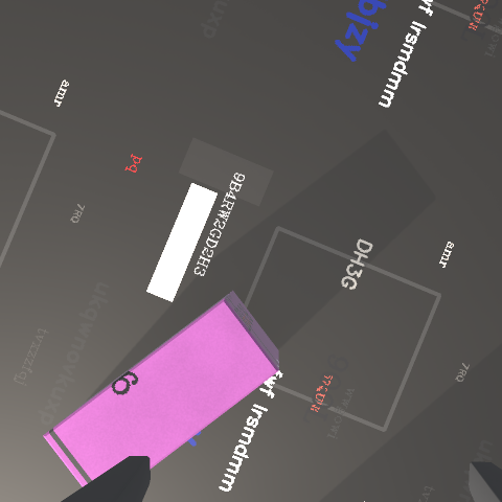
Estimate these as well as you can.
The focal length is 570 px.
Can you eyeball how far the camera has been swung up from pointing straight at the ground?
2°
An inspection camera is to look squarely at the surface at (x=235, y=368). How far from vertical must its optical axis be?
0°
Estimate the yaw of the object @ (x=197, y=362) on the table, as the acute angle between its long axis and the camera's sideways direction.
37°
